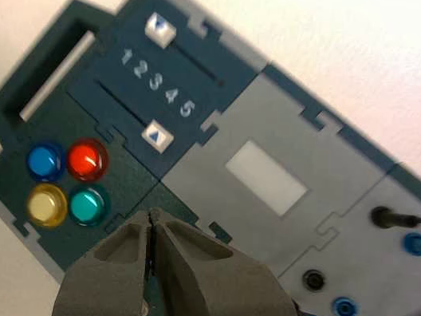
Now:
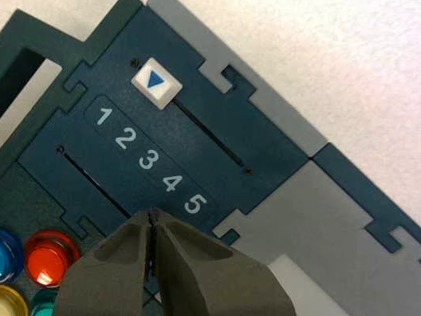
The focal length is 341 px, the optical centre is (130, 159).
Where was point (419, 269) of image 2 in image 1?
[337, 139]
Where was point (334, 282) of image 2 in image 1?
[285, 155]
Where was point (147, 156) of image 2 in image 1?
[155, 78]
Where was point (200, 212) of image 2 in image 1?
[191, 115]
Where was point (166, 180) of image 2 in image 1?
[167, 93]
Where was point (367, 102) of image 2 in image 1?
[312, 70]
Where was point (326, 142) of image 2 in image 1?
[270, 60]
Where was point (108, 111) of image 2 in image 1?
[129, 51]
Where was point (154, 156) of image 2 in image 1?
[159, 77]
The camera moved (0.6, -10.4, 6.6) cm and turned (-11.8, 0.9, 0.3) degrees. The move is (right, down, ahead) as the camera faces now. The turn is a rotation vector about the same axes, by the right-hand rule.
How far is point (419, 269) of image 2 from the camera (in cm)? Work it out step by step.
Same point in image 1: (337, 139)
Lens distortion: small
Without the rotation = (337, 139) rotated by (11.8, -0.9, -0.3) degrees = (336, 66)
Shift in y = 66 − 269 = -203 px
Pixels from centre = 66 − 159 = -93 px
Depth = (focal length × move down − pixels from centre × move ahead) ÷ shift = (341 × (-10.4) − (-93) × 6.6) ÷ (-203) = (-3546.4 − (-613.8)) ÷ (-203) = -2932.6 ÷ (-203) = 14.4 cm
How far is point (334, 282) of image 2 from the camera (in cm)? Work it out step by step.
Same point in image 1: (285, 155)
Lens distortion: small
Without the rotation = (285, 155) rotated by (11.8, -0.9, -0.3) degrees = (282, 83)
Shift in y = 83 − 282 = -199 px
Pixels from centre = 83 − 159 = -76 px
Depth = (focal length × move down − pixels from centre × move ahead) ÷ shift = (341 × (-10.4) − (-76) × 6.6) ÷ (-199) = (-3546.4 − (-501.6)) ÷ (-199) = -3044.8 ÷ (-199) = 15.3 cm
